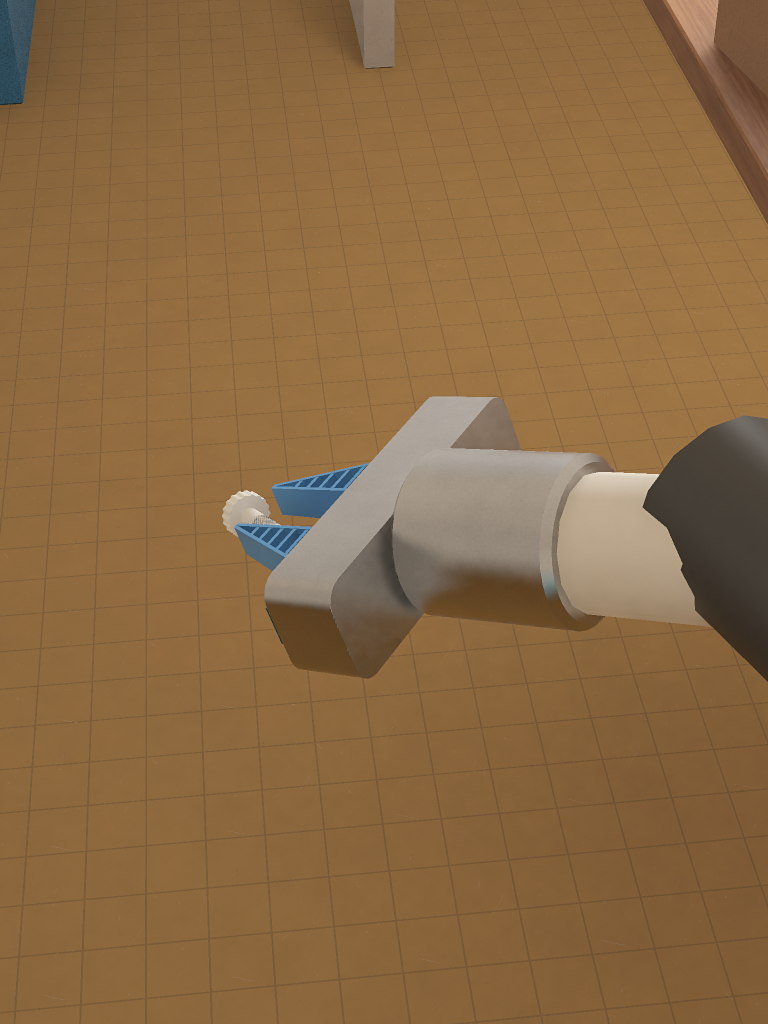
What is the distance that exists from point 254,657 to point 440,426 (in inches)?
43.63

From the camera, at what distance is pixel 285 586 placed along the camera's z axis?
59.8 centimetres

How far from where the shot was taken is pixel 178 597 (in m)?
1.809

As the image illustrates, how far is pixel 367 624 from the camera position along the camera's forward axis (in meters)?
0.603

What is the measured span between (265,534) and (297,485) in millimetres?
34

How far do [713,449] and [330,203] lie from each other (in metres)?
1.966

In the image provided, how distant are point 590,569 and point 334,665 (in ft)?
0.332

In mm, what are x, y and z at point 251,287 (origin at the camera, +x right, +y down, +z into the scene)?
(-179, -304, 2284)

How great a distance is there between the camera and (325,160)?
255.8cm

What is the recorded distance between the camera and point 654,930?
1.472m

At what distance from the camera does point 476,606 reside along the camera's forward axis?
23.62 inches

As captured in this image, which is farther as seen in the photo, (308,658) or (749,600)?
(308,658)

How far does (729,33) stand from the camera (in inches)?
50.11

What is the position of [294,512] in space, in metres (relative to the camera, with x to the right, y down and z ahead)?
(-0.037, 0.000, 0.692)

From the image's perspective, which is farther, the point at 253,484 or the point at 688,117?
the point at 688,117

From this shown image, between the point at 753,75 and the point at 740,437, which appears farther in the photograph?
the point at 753,75

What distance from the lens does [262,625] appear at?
1.774 meters

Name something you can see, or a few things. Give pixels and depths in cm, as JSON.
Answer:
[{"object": "bolt", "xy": [246, 511], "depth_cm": 68.7}]
